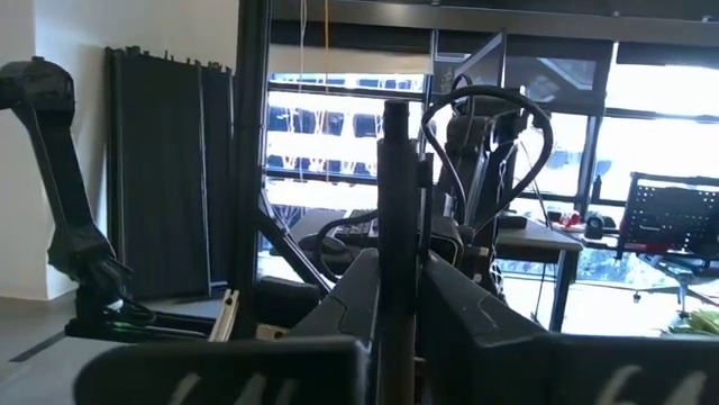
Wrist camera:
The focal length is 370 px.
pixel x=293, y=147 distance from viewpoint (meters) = 3.5
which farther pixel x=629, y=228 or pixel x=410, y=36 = pixel x=410, y=36
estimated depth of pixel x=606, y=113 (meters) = 3.3
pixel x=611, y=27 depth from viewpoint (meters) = 3.1
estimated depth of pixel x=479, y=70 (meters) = 1.0
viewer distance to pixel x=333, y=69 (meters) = 3.2
